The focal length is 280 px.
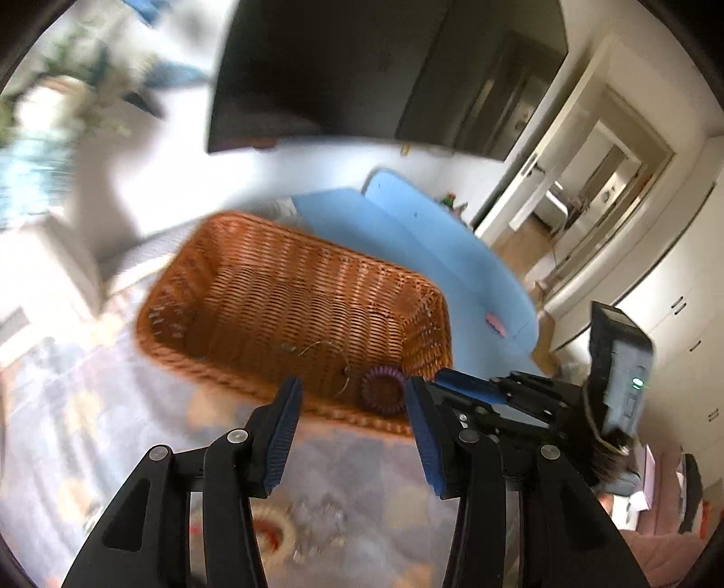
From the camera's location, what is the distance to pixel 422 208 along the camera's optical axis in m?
0.473

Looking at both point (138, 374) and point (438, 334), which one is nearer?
point (138, 374)

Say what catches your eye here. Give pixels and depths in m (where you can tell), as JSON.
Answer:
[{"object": "purple spiral hair tie", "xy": [383, 390]}, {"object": "brown wicker basket", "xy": [254, 367], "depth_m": 0.245}, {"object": "thin chain necklace", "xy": [347, 370]}]

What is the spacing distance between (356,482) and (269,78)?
1.200ft

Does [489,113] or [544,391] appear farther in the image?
[489,113]

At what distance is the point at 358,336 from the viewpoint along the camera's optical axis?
309mm

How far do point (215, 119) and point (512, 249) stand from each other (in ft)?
10.396

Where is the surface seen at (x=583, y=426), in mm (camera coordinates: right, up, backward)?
(156, -81, -131)

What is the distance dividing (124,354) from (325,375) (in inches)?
8.40

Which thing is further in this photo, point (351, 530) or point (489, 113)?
point (489, 113)

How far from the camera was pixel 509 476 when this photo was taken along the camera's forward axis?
0.200 feet

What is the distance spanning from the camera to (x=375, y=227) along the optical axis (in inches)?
18.98

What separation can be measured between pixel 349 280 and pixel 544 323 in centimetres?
232.2

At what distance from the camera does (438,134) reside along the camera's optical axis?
0.396m

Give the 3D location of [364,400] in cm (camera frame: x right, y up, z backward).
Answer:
(0.8, -8.9, -26.4)

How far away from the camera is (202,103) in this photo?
20.9cm

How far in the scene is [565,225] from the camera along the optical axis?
11.372 ft

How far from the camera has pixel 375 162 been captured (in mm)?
528
